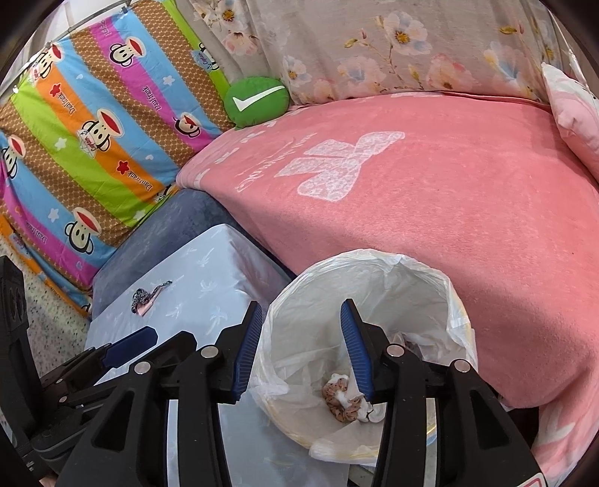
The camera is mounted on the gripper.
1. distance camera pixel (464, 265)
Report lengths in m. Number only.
0.205
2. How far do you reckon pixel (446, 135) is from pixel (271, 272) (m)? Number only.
0.504
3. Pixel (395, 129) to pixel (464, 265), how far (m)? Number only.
0.389
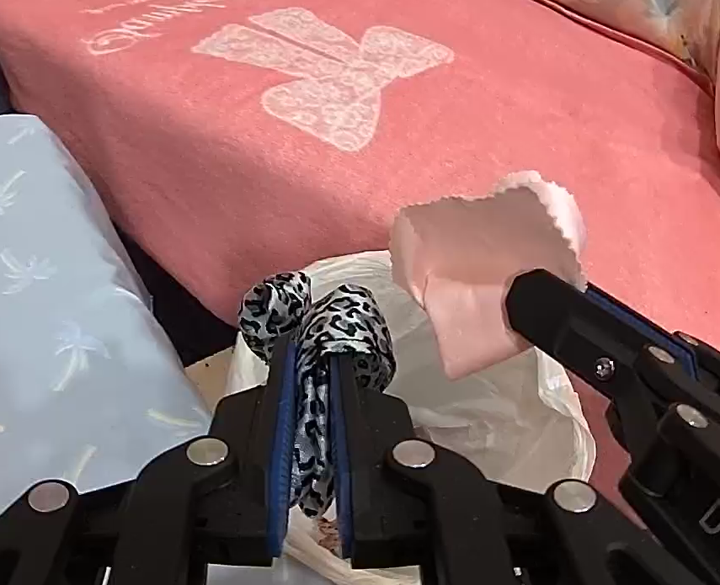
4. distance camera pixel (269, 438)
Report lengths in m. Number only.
0.087
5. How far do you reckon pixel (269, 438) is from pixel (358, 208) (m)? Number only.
0.325
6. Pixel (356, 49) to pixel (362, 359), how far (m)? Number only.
0.492
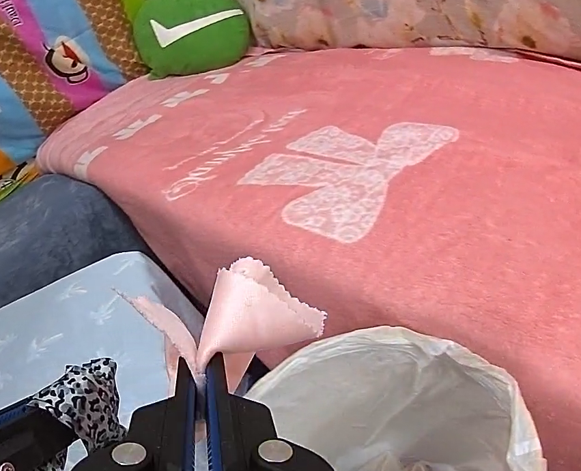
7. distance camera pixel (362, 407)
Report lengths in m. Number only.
0.388
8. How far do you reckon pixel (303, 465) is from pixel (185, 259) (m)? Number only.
0.577
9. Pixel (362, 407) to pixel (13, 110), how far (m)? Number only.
1.072
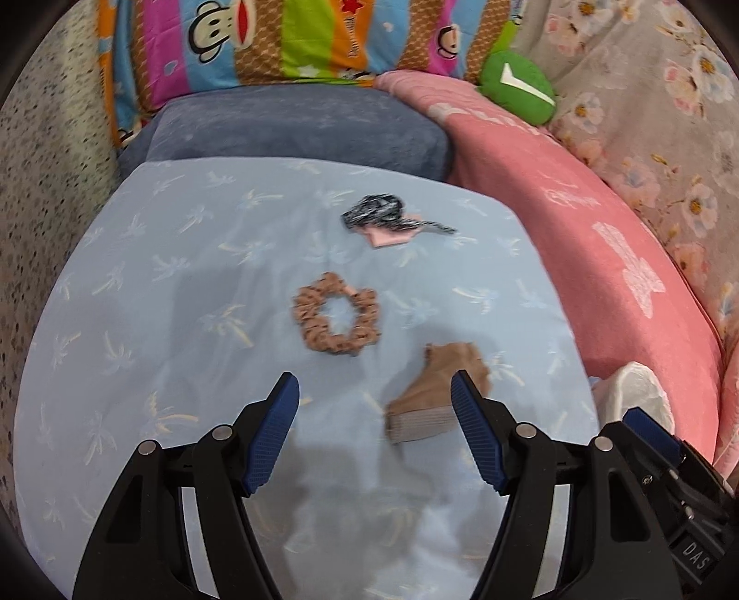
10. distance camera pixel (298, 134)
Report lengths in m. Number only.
0.462
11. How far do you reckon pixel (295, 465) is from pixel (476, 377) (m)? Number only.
0.153
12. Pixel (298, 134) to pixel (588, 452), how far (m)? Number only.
0.586
